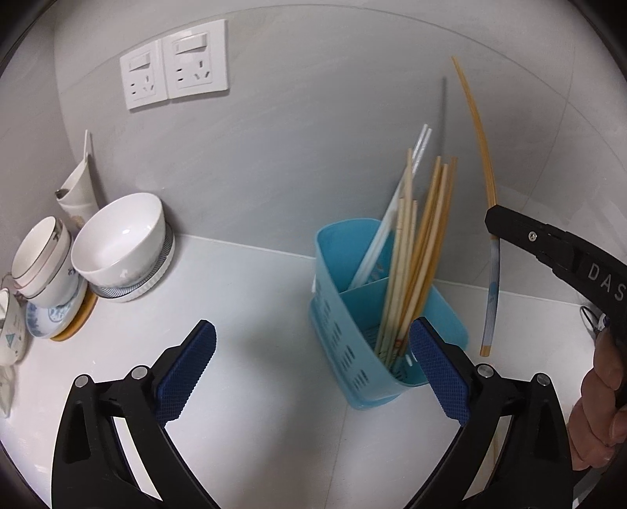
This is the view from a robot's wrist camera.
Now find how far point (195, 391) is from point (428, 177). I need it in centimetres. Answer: 36.5cm
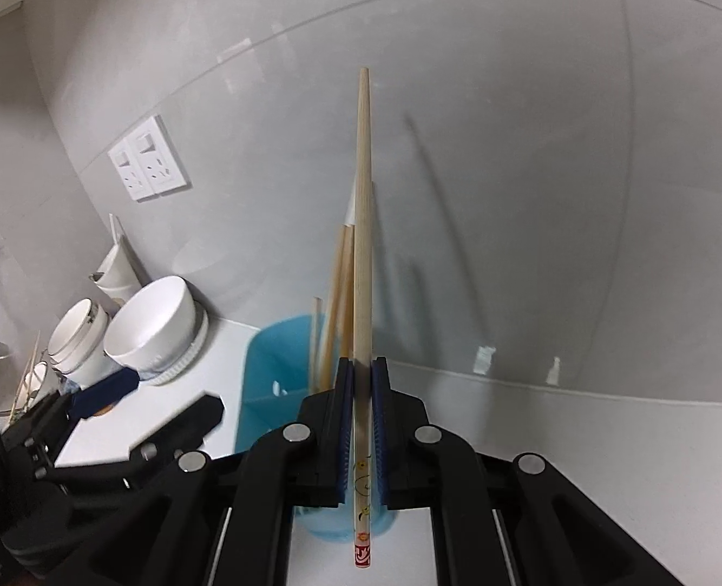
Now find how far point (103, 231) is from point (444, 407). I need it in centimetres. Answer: 70.7cm
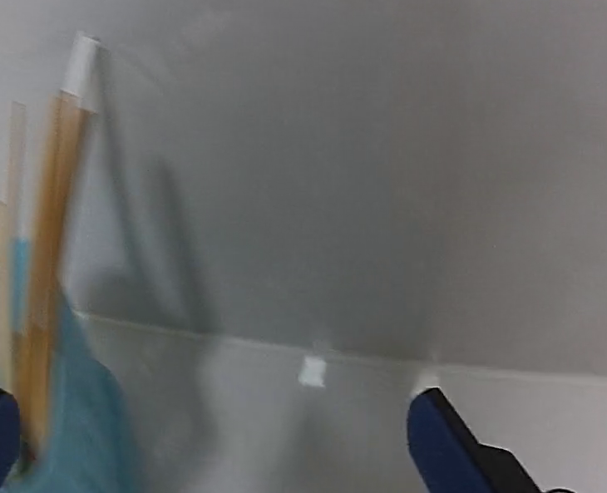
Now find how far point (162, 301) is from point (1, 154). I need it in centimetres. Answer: 15.3cm
